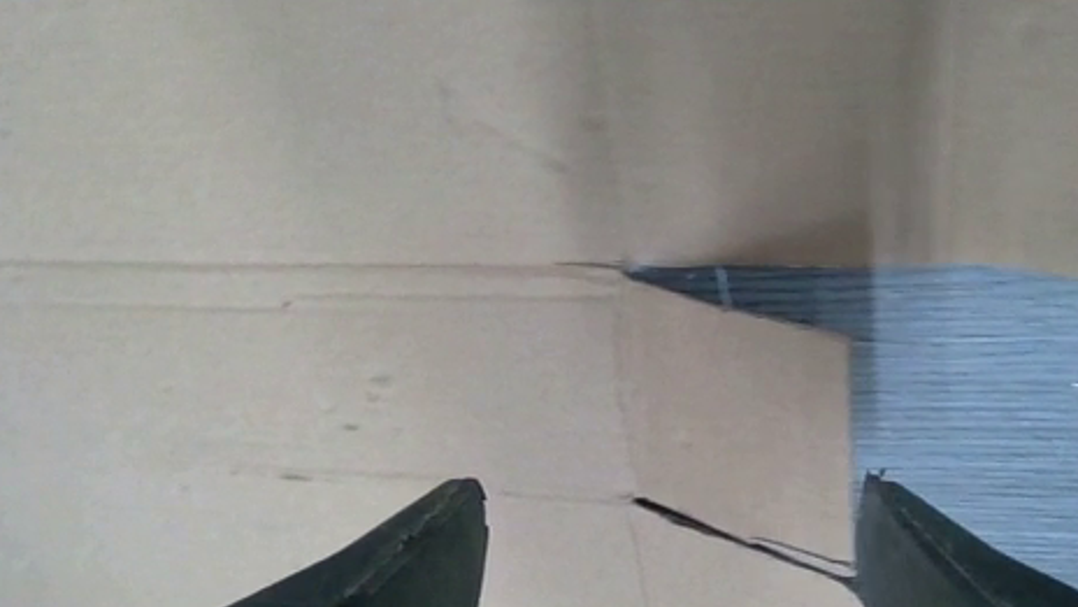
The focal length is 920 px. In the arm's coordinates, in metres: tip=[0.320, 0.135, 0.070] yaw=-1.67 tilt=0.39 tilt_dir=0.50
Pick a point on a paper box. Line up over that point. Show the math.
Paper box: pixel (314, 159)
Where the gripper would land: (730, 328)
Error right in the picture ≈ -0.092 m
Error up in the picture ≈ 0.032 m
Picture right, in the arm's axes = (cos(yaw), sin(yaw)) = (cos(-1.67), sin(-1.67)) = (-0.099, -0.995)
Picture up, in the arm's axes = (-sin(yaw), cos(yaw)) = (0.995, -0.099)
Move = error right × picture right + error up × picture up = -0.092 × (-0.099, -0.995) + 0.032 × (0.995, -0.099) = (0.041, 0.088) m
Goal = tip + move = (0.320, 0.135) + (0.041, 0.088) = (0.361, 0.223) m
Distance to move = √(0.041² + 0.088²) = 0.097 m
Lined up already (within 0.02 m)? 0.097 ≥ 0.02, so no
